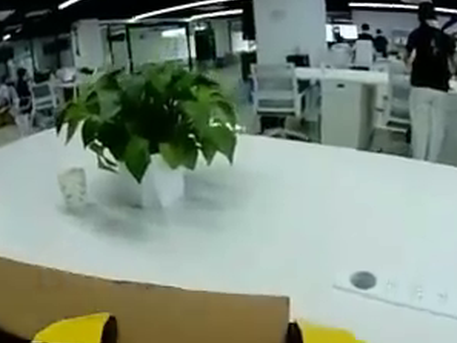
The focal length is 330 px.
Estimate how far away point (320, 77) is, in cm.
286.9
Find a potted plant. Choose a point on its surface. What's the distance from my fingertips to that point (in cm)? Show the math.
Where the fingertips would meet: pixel (225, 302), depth ≈ 12.8 cm
Potted plant: pixel (150, 120), depth ≈ 59.4 cm
Forward = object depth − fingertip depth = 59.4 − 12.8 = 46.6 cm
Right of the fingertips ≈ -10.1 cm
Down from the fingertips ≈ -14.5 cm
Total distance = √(forward² + right² + down²) = √(46.6² + (-10.1)² + (-14.5)²) = 49.8 cm
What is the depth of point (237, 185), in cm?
77.1
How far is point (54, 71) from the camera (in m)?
5.55
